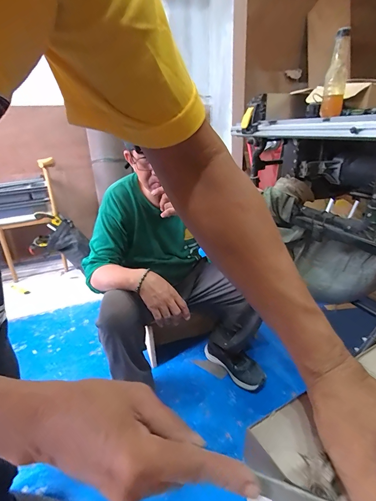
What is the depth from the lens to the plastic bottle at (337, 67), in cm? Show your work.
Opposite edges: (345, 27), (329, 118)
Actual size across the line of sight ≈ 24.0 cm
Size in the image = √((345 − 329)² + (118 − 27)²) = 92 px
Focal length ≈ 280 px
Distance = focal length × actual size ÷ size in the image = 280 × 24.0 ÷ 92 = 73.0 cm
